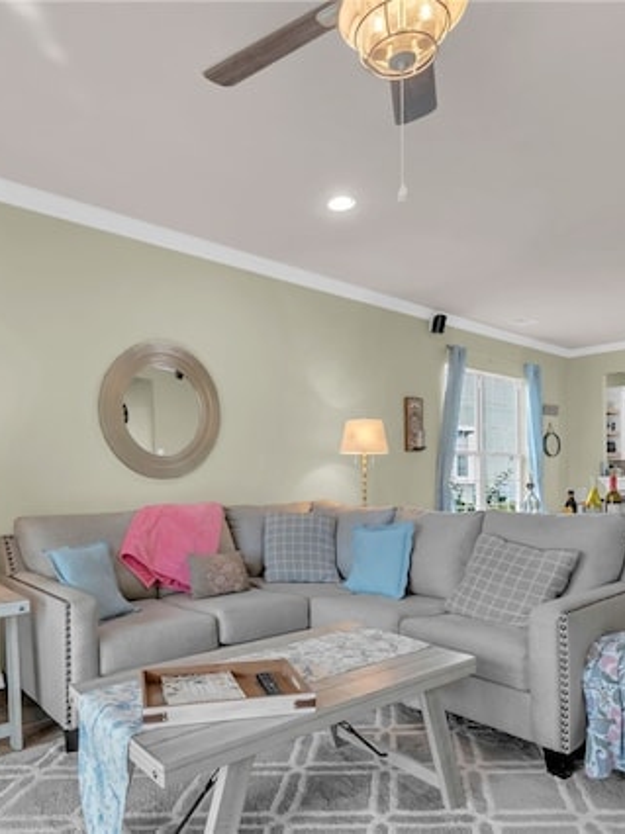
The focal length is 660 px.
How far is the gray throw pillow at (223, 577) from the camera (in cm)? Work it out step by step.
Opposite edges: (189, 576), (249, 576)
Physical size: about 32.5 cm
Size in pixels = 249 - 189 = 60 px
Distance = focal length * physical size / size in pixels = 660 * 32.5 / 60 = 357.5 cm
